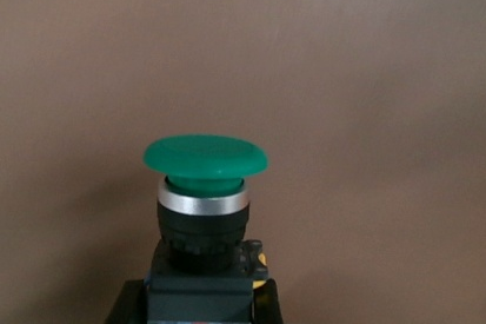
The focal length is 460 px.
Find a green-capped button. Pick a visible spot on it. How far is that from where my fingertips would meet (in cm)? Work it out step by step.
Where the fingertips would meet: at (198, 303), depth ≈ 16.4 cm
Green-capped button: at (206, 165), depth ≈ 13.3 cm
Ahead = object depth - fingertip depth = 13.3 - 16.4 = -3.1 cm
Right of the fingertips ≈ 0.4 cm
Down from the fingertips ≈ -5.2 cm
Straight-line distance = √(ahead² + right² + down²) = √((-3.1)² + 0.4² + (-5.2)²) = 6.1 cm
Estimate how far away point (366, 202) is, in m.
0.332
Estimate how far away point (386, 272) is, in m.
0.339
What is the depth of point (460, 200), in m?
0.332
